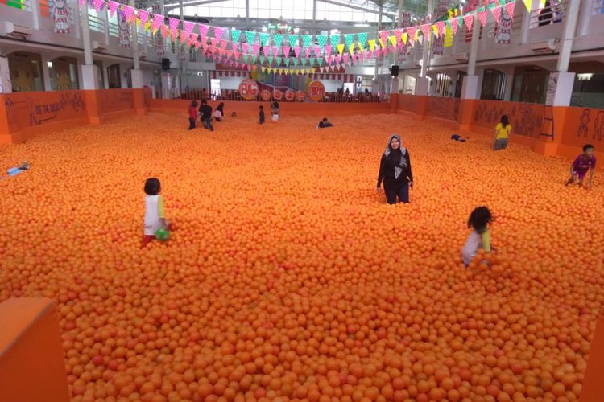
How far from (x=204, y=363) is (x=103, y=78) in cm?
2810

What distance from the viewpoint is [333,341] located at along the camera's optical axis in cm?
403

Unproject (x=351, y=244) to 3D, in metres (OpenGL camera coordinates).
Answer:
(0.71, -0.63, -6.18)

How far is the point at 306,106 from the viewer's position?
26531 millimetres

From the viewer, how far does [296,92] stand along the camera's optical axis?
27.8m

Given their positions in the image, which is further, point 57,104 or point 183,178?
point 57,104

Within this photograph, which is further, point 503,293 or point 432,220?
point 432,220

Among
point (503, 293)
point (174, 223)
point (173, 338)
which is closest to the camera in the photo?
point (173, 338)

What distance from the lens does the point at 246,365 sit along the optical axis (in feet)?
11.8

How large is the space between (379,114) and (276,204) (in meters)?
20.7

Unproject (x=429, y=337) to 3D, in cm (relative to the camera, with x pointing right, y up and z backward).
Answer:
(123, -132, -417)

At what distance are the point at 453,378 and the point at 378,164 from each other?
9.08 m

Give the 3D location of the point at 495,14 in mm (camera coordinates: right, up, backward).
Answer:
(7140, 6903, -15938)

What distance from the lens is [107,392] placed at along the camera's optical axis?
3270 mm

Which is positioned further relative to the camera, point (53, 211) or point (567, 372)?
point (53, 211)

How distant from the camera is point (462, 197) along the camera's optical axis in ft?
28.8

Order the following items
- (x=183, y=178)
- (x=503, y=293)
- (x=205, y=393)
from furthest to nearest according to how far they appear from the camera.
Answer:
(x=183, y=178)
(x=503, y=293)
(x=205, y=393)

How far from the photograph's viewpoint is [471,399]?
3.23m

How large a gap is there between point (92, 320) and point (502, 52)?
2076cm

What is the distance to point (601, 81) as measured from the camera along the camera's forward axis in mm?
17297

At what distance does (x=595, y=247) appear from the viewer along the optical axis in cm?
635

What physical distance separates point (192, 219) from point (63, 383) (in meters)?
4.81

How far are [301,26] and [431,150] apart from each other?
33531 mm
